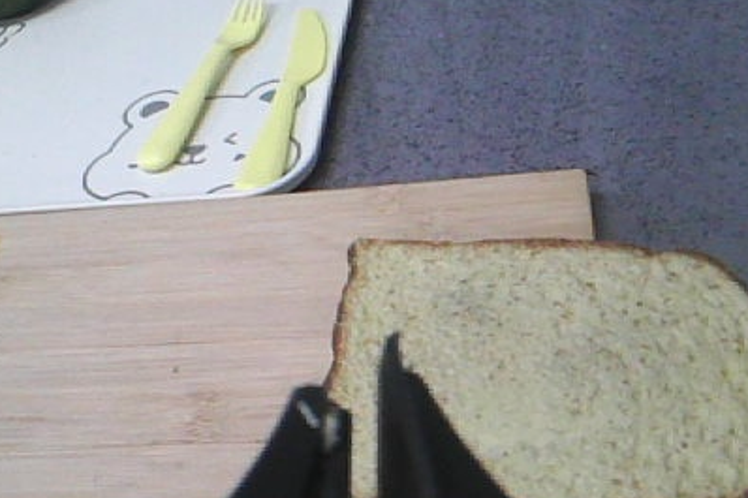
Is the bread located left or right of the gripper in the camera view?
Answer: right
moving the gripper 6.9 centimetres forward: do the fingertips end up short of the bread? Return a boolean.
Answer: True
